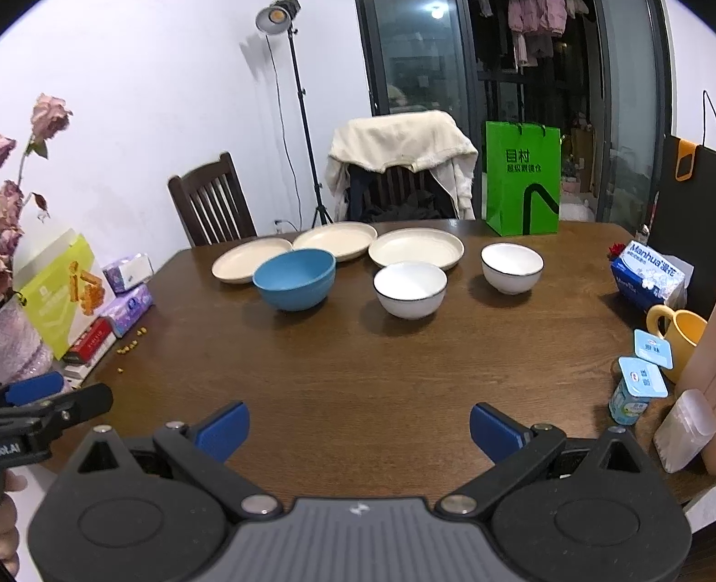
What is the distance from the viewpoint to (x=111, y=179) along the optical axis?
0.704 metres

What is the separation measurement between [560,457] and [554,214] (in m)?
0.835

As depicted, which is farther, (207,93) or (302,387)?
(207,93)

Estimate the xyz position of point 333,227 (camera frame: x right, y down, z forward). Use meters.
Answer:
(-0.062, -0.163, 0.860)

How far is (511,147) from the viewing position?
0.660m

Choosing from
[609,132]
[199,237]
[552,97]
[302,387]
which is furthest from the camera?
[552,97]

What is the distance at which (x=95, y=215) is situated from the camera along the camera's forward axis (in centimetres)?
65.4

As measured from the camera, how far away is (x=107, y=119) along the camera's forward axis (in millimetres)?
652

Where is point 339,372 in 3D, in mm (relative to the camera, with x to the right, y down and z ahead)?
(-26, 112, 460)

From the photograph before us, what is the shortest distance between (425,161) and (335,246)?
871 mm

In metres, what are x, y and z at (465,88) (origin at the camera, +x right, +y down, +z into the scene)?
(0.672, -1.311, 1.814)

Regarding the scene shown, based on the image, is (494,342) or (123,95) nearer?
(494,342)

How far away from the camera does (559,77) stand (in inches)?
109.78

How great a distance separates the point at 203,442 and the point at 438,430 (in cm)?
32.5

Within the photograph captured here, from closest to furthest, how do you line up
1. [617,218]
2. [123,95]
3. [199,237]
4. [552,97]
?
[123,95] < [199,237] < [617,218] < [552,97]

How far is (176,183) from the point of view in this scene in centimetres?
96.9

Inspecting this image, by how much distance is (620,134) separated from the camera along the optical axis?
1.772 metres

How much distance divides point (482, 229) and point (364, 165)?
802 millimetres

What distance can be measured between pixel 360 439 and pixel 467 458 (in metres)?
0.125

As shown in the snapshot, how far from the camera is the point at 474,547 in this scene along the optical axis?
39mm

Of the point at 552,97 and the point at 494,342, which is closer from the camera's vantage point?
the point at 494,342

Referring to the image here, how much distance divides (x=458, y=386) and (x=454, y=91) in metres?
2.102

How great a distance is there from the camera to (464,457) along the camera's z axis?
32.3cm
